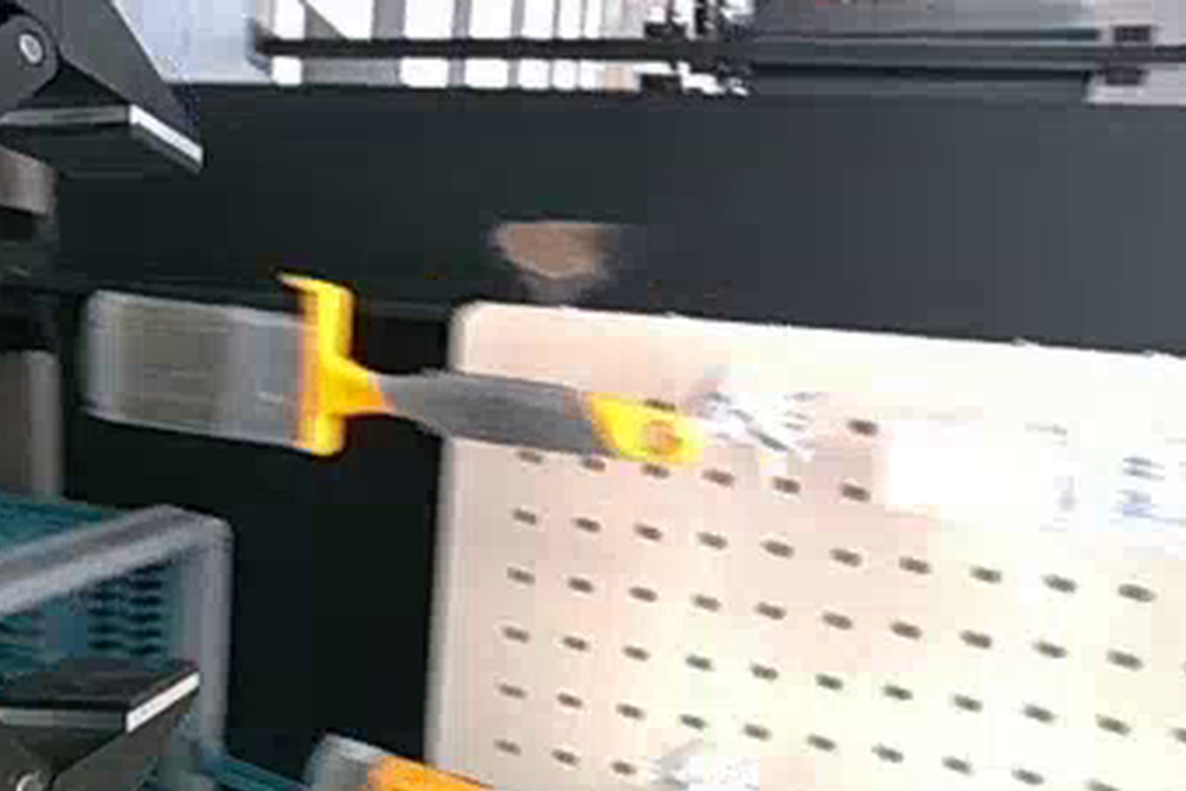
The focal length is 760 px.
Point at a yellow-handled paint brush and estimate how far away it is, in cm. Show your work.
Location: (222, 372)
Edges: (88, 330), (700, 428)
Size in pixels = sqrt((700 - 88)^2 + (428 - 330)^2) = 620 px
Actual size ≈ 24.2 cm
Depth = focal length * actual size / size in pixels = 760 * 24.2 / 620 = 29.7 cm
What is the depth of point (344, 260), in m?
0.404
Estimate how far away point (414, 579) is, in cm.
40.9
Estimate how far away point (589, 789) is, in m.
0.371
